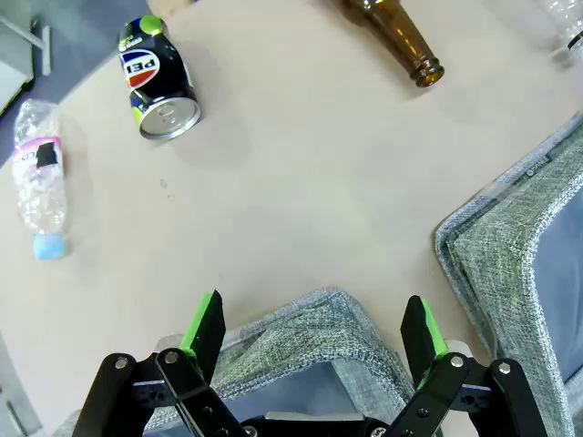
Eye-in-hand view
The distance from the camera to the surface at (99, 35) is 1.252 m.
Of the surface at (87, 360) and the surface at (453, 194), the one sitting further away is the surface at (87, 360).
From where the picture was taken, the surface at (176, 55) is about 0.236 m away.
